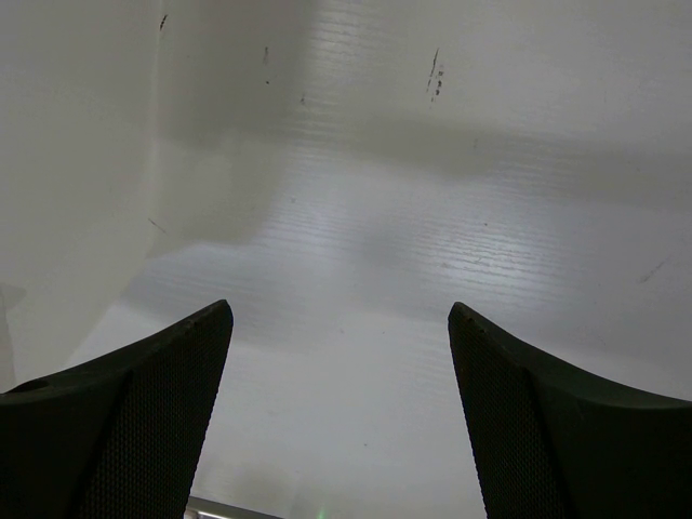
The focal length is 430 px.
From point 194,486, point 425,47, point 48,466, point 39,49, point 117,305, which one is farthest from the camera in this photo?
point 194,486

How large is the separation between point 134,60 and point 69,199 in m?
0.09

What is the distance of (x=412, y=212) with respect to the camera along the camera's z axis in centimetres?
19.9

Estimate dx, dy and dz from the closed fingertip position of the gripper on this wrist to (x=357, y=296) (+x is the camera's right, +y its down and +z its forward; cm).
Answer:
(0.7, 0.2, 7.7)

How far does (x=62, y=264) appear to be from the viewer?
249 millimetres

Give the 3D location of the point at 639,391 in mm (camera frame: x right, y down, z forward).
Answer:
(50, 24, 75)

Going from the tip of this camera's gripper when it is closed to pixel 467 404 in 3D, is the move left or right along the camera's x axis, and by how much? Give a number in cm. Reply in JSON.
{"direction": "right", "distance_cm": 3.8}

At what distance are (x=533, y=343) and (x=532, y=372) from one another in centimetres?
15.0

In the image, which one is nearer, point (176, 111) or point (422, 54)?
point (422, 54)

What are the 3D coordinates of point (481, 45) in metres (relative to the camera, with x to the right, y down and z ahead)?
(0.049, -0.082, 0.163)

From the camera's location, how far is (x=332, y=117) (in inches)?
7.30

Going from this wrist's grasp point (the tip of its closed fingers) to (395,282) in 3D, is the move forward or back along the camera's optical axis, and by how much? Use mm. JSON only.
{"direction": "forward", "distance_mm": 70}

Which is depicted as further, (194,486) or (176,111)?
(194,486)

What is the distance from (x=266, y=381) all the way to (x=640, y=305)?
8.30 inches

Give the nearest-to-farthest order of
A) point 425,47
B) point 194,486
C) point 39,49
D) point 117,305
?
point 425,47, point 39,49, point 117,305, point 194,486

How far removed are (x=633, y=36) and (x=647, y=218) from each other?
0.07 meters

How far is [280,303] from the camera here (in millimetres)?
237

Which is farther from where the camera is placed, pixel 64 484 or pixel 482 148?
pixel 482 148

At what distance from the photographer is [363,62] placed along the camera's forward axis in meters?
0.17

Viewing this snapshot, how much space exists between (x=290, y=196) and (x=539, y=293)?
5.15 inches

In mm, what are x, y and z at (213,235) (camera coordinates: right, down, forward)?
(-75, -11, 223)

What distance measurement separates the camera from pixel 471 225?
197 mm

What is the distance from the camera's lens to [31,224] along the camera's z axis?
0.783 ft

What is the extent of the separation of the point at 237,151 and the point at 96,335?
0.550ft

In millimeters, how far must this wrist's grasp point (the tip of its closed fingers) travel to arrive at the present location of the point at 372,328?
89

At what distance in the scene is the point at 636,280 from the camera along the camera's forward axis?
196 millimetres

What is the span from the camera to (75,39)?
0.19m
